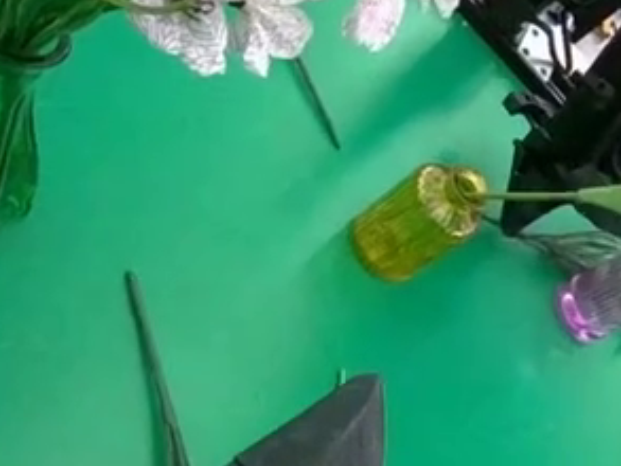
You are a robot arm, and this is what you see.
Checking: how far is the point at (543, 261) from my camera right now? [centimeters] 64
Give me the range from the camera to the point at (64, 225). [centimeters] 40
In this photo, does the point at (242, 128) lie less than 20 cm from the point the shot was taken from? no
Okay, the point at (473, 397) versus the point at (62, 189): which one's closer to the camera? point at (62, 189)
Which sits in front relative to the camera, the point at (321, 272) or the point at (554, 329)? point at (321, 272)
